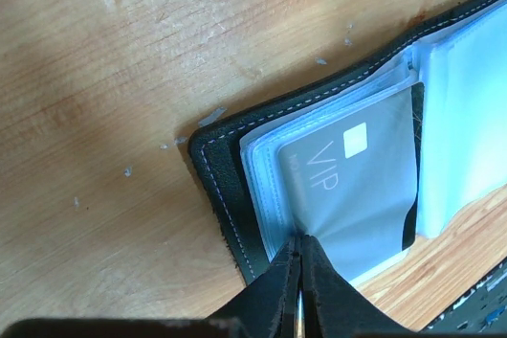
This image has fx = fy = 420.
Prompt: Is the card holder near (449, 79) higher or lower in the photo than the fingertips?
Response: higher

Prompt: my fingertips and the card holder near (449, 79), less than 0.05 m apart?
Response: no

